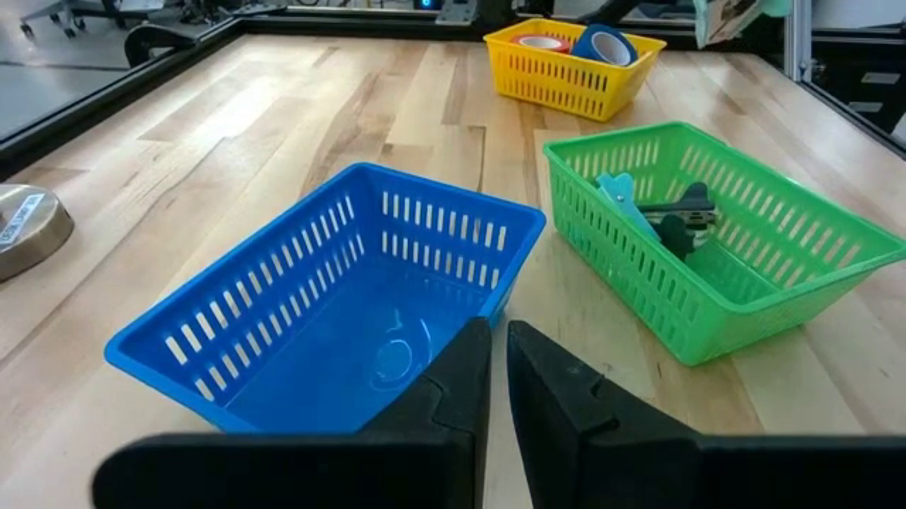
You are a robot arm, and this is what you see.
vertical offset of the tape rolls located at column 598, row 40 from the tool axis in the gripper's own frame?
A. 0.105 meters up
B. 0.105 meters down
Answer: A
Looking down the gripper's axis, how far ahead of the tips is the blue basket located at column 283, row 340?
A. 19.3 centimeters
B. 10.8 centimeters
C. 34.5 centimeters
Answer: B
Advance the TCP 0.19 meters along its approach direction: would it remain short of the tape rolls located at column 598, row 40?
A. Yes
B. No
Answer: A
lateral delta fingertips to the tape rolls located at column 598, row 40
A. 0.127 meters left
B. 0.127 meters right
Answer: B
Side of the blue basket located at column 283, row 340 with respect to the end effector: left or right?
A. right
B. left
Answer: B
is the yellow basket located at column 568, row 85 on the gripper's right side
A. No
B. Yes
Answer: B
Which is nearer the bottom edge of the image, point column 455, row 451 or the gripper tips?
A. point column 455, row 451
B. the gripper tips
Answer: A
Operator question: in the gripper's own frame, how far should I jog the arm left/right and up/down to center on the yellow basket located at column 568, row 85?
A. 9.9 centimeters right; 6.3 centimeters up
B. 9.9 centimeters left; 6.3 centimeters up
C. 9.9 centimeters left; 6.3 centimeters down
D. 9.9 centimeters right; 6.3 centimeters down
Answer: A
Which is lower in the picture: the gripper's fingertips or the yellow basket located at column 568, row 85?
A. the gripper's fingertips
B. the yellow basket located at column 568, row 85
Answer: A
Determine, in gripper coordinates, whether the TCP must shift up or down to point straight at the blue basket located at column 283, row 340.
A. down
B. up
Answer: A
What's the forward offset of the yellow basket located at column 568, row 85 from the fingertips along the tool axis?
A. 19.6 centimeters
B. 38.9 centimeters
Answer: B
